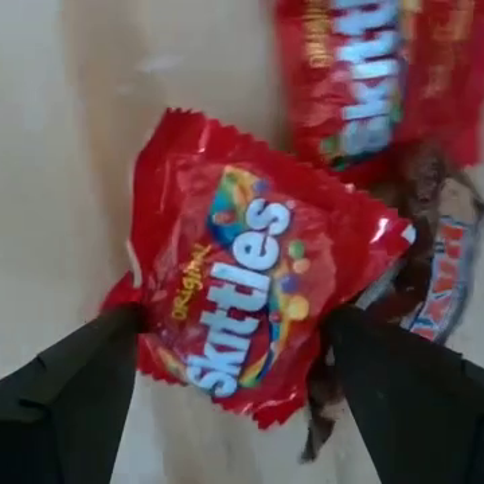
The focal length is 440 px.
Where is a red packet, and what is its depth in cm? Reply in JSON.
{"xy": [264, 242], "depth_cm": 9.7}
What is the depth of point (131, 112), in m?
0.104
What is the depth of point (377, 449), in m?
0.085
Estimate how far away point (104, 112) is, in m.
0.102
